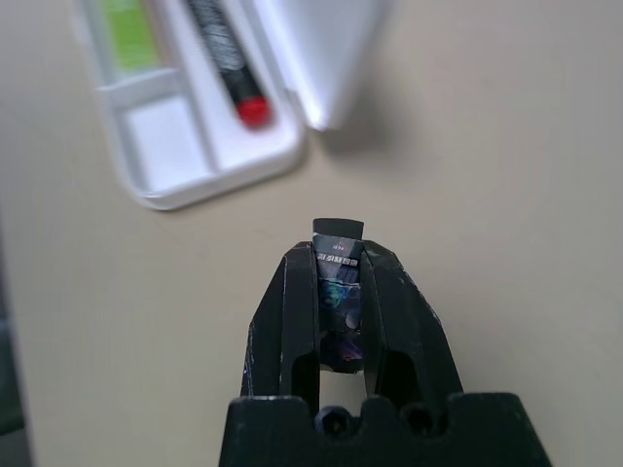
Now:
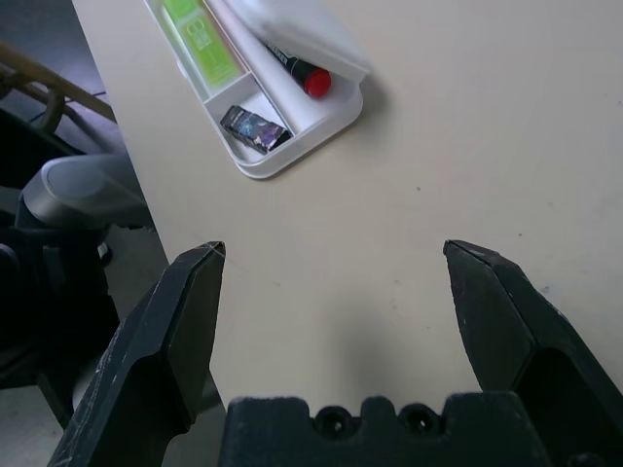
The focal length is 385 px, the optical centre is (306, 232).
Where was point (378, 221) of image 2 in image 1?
hidden
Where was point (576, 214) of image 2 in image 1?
[483, 346]
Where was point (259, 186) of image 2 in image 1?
[152, 216]
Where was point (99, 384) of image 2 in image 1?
on the gripper
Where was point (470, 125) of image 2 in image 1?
[408, 215]
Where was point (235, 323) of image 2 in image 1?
[81, 389]
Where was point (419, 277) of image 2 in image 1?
hidden
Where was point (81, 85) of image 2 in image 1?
out of view
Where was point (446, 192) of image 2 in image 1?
hidden
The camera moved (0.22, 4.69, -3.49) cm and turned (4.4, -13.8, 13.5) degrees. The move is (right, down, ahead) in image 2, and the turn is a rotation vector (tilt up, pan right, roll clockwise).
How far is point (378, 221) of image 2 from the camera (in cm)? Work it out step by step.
In image 1: hidden, so can't triangulate
Depth ≈ 20.4 cm
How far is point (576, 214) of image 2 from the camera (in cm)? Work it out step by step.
In image 1: (483, 346)
Lens distortion: small
Corrected for the turn = (483, 346) rotated by (-4.4, 13.8, -13.5) degrees = (650, 335)
Parallax in y = 335 − 214 = 121 px
Pixels from centre = 335 − 232 = 103 px
Depth = (focal length × move down − pixels from centre × move ahead) / parallax = (385 × 4.69 − 103 × (-3.49)) / 121 = (1805.65 − (-359.47)) / 121 = 2165.12 / 121 = 17.9 cm
